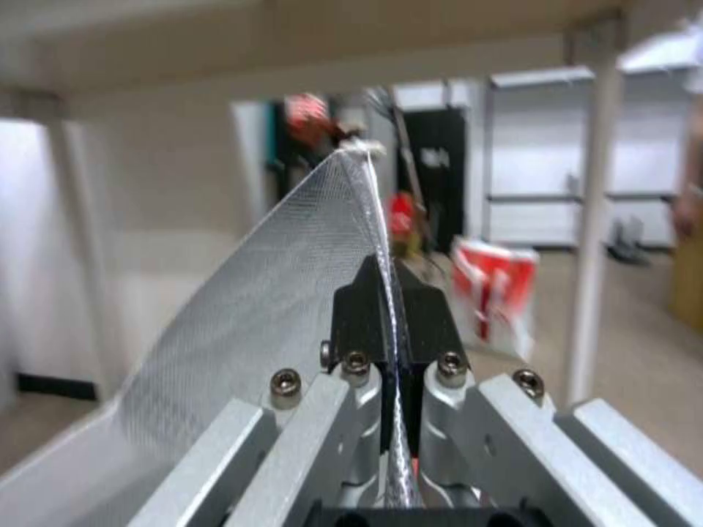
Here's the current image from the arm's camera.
Guess how far the spot at pixel (657, 170) is from the lens. Round it. Reply in plain English.
About 8ft.
is the spot at pixel (550, 222) nearer to camera compared to the spot at pixel (119, 376)
no
What's the 3D distance the spot at pixel (119, 376) to the spot at pixel (439, 243)? Round it. Reply in plain English.
Approximately 7ft.
Judging from the image, how far is the spot at pixel (267, 38) from the spot at pixel (457, 111)? Round it. Reply in plain English.
Best guess: 8ft.
Which object has the greater depth, the spot at pixel (267, 38) or the spot at pixel (439, 243)? Reply in plain English.
Looks like the spot at pixel (439, 243).
Give me the range from the camera to the spot at pixel (303, 140). Round it. Reply in plain English.
About 3ft.
How far are the spot at pixel (303, 140) and the spot at pixel (657, 170) from each other? Round it. Reply in plain English.
Approximately 9ft.
Depth to the spot at pixel (457, 111), please. Round it. Reply in plain English.
The spot at pixel (457, 111) sits about 9ft away.
